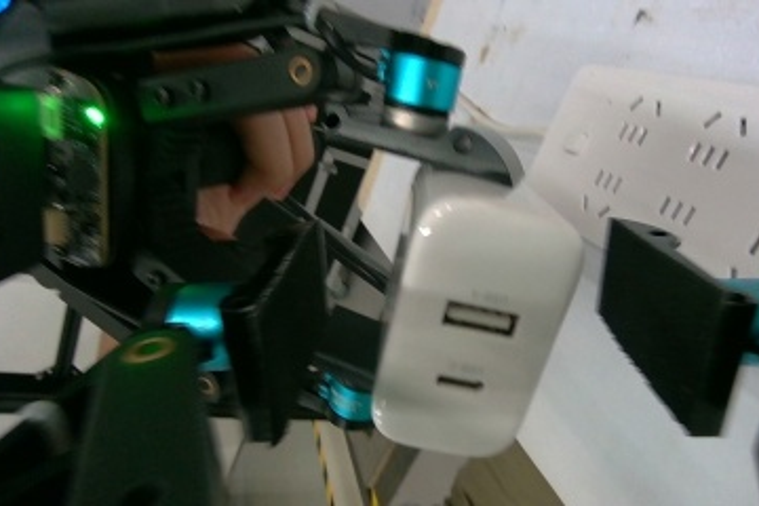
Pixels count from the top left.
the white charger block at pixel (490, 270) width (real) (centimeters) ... 2.3
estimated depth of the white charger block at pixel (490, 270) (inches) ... 2.4
